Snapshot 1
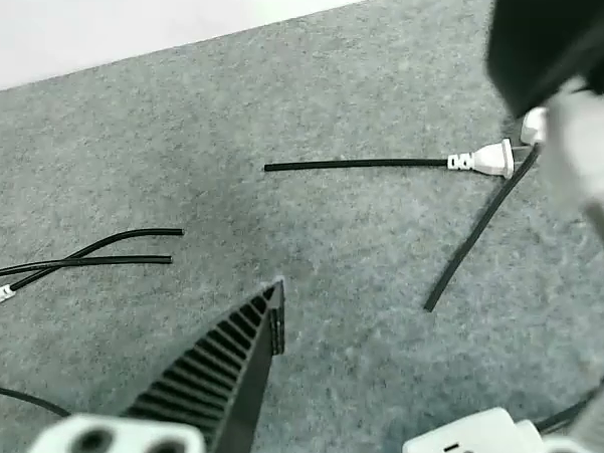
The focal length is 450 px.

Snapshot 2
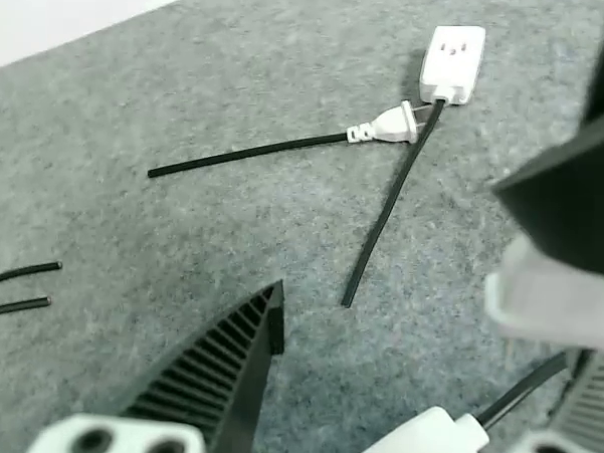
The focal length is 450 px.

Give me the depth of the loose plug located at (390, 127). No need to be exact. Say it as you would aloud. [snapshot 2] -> twenty-six centimetres
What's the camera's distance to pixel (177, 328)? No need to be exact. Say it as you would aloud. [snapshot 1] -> twenty-six centimetres
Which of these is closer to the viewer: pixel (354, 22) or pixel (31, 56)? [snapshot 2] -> pixel (354, 22)
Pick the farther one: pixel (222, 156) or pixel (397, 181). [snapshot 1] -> pixel (222, 156)
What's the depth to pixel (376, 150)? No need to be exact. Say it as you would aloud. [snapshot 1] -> thirty centimetres
